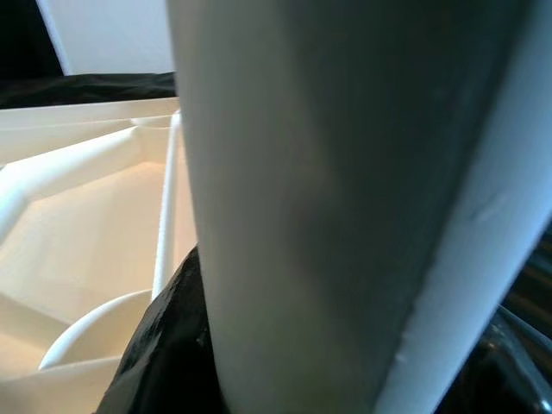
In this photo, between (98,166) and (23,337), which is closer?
(23,337)

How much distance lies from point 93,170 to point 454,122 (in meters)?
0.279

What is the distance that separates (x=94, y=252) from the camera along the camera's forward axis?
7.59 inches

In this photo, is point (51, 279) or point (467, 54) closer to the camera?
point (467, 54)

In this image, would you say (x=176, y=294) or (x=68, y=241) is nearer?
(x=176, y=294)

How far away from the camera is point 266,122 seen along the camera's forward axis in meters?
0.046

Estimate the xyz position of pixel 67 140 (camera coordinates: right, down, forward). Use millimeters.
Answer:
(-167, -50, 278)

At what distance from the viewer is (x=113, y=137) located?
10.95 inches

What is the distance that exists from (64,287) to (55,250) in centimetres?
3.8

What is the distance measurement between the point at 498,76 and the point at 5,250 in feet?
0.800

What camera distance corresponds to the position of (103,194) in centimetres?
24.9

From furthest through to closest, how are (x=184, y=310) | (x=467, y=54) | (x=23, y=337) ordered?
(x=23, y=337) → (x=184, y=310) → (x=467, y=54)

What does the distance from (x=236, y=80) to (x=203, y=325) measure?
41mm

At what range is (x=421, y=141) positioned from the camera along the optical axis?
0.041m

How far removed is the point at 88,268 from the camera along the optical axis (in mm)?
181

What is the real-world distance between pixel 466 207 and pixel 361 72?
21mm

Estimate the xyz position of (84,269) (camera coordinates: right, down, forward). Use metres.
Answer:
(-0.100, 0.035, 0.180)

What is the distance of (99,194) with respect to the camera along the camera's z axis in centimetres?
24.9

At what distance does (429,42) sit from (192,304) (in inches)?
2.12

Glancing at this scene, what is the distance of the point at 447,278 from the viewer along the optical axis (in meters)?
0.049

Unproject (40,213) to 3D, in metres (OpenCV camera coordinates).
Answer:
(-0.157, 0.007, 0.231)

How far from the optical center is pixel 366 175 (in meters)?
0.042

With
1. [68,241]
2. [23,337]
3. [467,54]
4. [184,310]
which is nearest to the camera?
[467,54]
